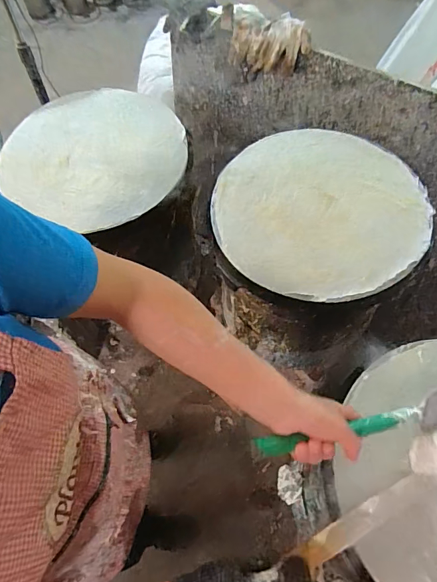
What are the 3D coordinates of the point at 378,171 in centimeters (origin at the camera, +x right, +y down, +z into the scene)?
(29.7, -22.1, 75.2)

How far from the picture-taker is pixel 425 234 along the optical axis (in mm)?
692

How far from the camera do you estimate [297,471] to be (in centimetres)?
76.1

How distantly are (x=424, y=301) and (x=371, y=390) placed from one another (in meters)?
0.763

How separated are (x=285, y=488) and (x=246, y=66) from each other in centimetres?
94.9

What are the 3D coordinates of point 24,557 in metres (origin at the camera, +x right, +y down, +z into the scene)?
(-0.148, 0.204, 0.300)

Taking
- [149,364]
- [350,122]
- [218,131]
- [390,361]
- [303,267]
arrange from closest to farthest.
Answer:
[390,361] < [303,267] < [350,122] < [218,131] < [149,364]

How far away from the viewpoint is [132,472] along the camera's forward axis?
2.087 feet

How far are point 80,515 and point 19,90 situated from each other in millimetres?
1540

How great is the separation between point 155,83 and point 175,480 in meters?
1.331

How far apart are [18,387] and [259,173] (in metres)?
0.613

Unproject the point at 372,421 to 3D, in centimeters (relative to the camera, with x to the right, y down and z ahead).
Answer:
(18.3, 15.5, 47.7)

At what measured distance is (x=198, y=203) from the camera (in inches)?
57.40

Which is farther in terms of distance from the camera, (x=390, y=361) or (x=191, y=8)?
(x=191, y=8)

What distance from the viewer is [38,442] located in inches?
12.28

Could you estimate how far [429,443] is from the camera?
0.521 m

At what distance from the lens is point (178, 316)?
0.424 metres

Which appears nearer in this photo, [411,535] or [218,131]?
[411,535]

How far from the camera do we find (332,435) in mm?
420

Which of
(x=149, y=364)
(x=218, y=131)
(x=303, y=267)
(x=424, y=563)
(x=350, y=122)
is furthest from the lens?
(x=149, y=364)

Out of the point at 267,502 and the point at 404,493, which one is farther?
the point at 267,502

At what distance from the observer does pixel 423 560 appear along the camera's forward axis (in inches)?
18.89

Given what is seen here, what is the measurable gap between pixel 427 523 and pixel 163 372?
3.534 feet
